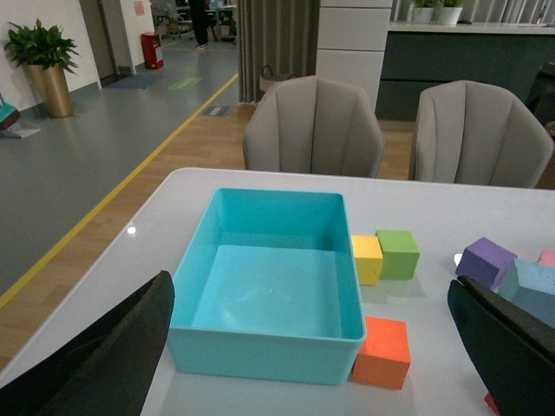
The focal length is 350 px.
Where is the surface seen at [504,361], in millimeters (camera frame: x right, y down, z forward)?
(53, 35, 80)

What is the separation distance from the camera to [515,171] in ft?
3.342

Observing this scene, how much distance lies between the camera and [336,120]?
1008 mm

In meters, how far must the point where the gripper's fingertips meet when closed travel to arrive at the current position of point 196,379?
0.410

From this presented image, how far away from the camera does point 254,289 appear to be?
0.579 meters

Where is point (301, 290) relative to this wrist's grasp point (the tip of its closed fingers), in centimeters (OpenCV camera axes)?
(3.1, 10.8, 47.5)

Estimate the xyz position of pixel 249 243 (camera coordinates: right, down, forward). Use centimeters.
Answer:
(-5.5, 6.1, 68.2)

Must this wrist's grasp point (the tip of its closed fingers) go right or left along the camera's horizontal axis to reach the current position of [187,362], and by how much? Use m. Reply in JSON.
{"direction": "left", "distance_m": 0.121}

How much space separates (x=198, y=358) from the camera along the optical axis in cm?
42.2

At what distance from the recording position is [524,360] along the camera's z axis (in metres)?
0.074

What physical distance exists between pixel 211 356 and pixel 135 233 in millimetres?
396

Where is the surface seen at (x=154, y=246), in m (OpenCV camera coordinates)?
(-0.242, 0.066, 0.683)

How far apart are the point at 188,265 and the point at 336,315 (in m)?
0.236

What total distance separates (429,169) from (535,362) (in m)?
1.051

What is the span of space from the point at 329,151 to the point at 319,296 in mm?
582

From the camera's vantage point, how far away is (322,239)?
69.2 cm

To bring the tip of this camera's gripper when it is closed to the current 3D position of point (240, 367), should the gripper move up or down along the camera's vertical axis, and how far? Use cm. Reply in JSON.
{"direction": "down", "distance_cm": 17.0}

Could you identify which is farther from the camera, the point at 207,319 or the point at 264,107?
the point at 264,107

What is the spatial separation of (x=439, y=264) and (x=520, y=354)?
0.615 metres

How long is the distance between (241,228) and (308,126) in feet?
1.525

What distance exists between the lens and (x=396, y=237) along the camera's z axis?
0.598 meters

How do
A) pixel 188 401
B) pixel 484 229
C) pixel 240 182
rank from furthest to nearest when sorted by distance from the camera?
pixel 240 182 > pixel 484 229 > pixel 188 401

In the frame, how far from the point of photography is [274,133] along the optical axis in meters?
1.031

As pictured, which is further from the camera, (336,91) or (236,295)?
(336,91)

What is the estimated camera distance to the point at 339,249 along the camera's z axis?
0.600 m

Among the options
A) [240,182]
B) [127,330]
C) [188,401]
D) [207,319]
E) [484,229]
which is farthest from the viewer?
[240,182]

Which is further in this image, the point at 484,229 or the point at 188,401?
the point at 484,229
